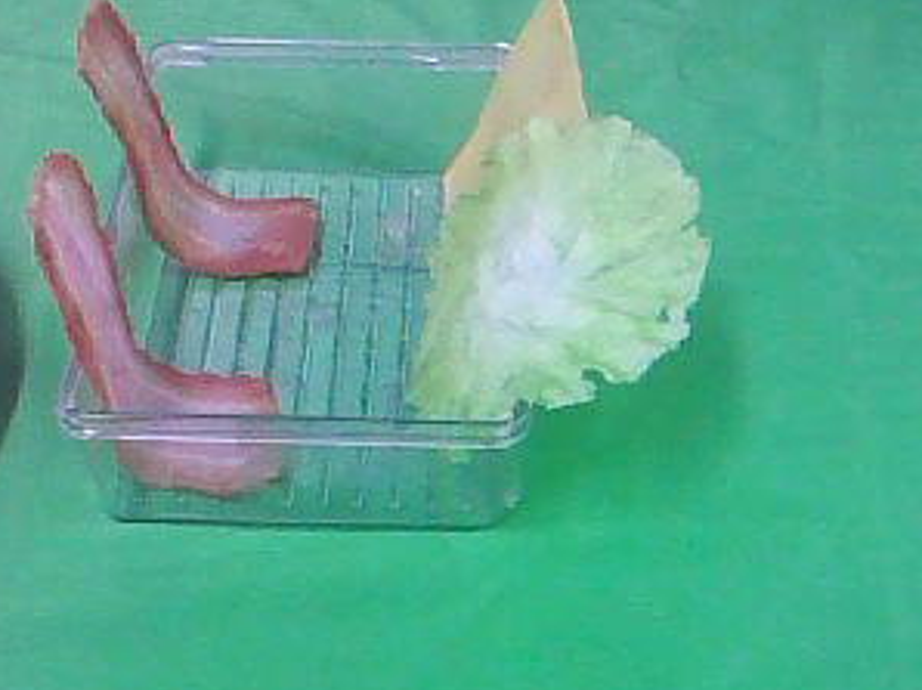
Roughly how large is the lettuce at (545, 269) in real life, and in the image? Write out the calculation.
Real size ≈ 8.5 cm
Endpoints: (431, 252), (700, 293)
Apparent size = sqrt((700 - 431)^2 + (293 - 252)^2) = 272 px
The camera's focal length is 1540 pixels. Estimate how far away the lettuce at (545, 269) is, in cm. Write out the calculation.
Depth = focal length * real size / apparent size = 1540 * 8.5 / 272 = 48.1 cm
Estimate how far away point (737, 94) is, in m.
0.600
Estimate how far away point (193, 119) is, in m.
0.571
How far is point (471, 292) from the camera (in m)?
0.453
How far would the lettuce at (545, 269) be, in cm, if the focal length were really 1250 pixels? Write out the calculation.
Depth = focal length * real size / apparent size = 1250 * 8.5 / 272 = 39.1 cm
